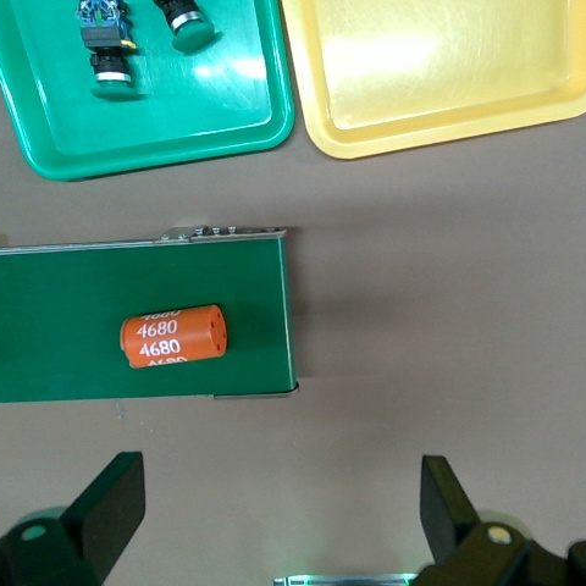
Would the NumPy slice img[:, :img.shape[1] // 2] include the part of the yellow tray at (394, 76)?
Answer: no
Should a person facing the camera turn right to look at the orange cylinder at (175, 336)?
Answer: yes
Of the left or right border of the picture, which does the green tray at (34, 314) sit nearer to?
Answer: left
